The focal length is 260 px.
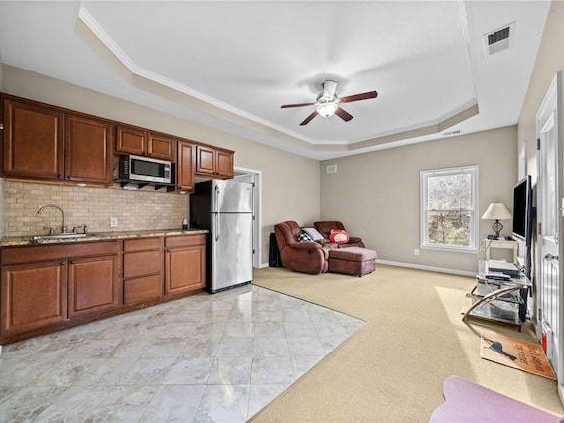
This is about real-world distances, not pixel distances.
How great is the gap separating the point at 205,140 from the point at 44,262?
108 inches

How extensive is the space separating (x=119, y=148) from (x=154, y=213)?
1.02 m

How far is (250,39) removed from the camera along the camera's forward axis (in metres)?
2.53

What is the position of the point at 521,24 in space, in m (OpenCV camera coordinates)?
(1.89, -1.48, 2.16)

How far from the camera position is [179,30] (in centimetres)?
241

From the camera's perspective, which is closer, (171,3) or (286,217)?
(171,3)

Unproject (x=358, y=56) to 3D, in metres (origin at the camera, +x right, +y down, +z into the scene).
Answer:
(0.80, -1.64, 2.81)

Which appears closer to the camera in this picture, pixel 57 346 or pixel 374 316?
pixel 57 346

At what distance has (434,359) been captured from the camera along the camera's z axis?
2.19 metres

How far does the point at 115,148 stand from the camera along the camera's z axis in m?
3.08

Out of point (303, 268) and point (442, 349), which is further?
point (303, 268)

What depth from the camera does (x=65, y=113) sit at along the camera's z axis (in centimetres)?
267

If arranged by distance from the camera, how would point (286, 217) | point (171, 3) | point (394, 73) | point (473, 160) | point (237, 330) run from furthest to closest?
point (286, 217) → point (473, 160) → point (394, 73) → point (237, 330) → point (171, 3)

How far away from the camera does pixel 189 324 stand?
2.74 meters

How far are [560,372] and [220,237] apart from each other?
11.4 ft

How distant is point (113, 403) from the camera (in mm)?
1602

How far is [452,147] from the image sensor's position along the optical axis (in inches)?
204

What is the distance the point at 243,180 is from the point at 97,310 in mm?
3491

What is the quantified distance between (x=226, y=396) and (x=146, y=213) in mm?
2754

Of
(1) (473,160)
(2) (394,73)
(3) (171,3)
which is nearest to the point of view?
(3) (171,3)

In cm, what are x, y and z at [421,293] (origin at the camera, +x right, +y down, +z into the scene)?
(202, 119, 391)

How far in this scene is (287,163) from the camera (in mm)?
6165

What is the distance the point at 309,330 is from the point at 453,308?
1.93m
